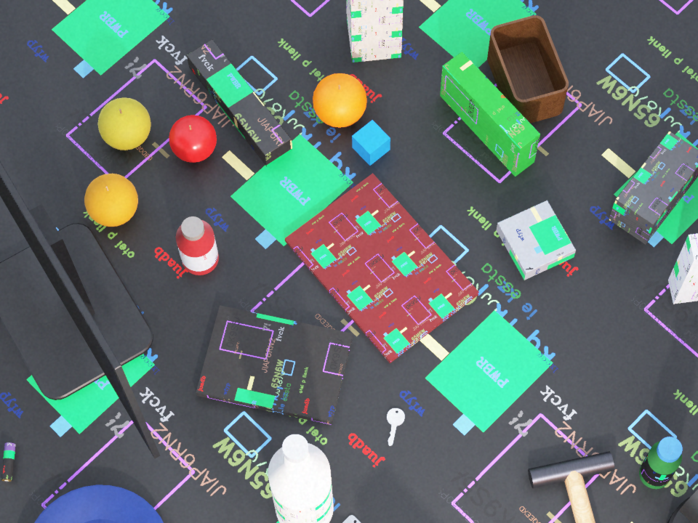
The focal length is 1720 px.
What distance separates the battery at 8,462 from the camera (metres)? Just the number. 2.27
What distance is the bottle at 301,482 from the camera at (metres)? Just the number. 2.05
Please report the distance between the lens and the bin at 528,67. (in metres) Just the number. 2.49
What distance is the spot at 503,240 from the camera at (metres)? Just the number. 2.39
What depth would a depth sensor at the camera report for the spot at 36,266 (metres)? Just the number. 2.38
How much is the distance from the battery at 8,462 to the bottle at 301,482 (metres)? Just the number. 0.46
